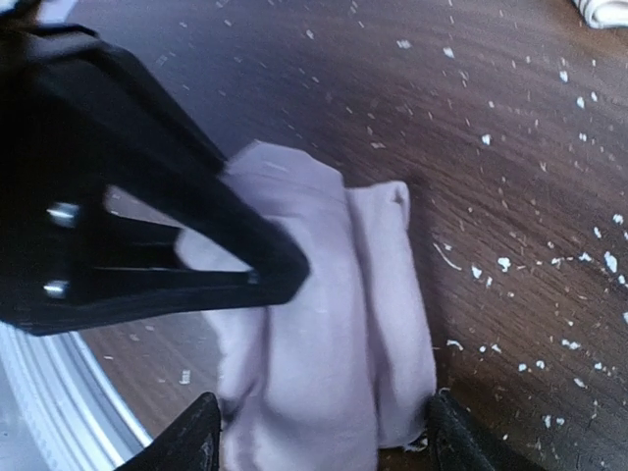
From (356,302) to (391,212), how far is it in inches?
1.18

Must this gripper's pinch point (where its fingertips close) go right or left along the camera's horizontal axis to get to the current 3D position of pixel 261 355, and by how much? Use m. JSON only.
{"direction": "left", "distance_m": 0.018}

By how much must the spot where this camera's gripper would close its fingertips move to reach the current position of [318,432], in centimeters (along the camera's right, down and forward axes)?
(-0.2, 0.0, -1.2)

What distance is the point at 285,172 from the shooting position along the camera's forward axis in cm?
9.0

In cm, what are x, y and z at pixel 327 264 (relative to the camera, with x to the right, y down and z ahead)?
(0.2, 0.8, 8.8)

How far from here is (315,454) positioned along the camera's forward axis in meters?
0.08

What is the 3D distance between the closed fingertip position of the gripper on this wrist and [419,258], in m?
0.06

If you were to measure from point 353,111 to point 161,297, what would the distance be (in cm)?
9.4

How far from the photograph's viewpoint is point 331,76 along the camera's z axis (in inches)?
5.05

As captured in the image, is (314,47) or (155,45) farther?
(155,45)

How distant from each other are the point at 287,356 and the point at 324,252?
0.03 metres

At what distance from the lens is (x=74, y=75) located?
4.3 centimetres

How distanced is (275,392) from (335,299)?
0.102 feet

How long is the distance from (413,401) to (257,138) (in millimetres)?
116

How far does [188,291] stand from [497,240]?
0.09m

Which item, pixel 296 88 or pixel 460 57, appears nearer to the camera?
pixel 460 57

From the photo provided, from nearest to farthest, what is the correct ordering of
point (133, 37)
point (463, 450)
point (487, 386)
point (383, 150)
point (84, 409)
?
point (463, 450) → point (487, 386) → point (383, 150) → point (84, 409) → point (133, 37)

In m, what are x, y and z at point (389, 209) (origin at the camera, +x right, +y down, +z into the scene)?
(0.022, -0.007, 0.100)

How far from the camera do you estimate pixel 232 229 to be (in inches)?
2.84

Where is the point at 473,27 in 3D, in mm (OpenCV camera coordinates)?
(63, -84, 108)

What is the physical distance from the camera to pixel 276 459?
0.08m

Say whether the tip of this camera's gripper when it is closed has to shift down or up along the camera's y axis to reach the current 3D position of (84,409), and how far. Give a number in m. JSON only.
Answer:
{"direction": "down", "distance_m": 0.064}

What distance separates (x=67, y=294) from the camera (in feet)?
0.20

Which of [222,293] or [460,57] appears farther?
[460,57]

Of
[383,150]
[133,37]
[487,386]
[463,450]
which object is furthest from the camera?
[133,37]

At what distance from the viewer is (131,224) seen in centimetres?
9.5

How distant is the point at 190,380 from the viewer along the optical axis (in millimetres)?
132
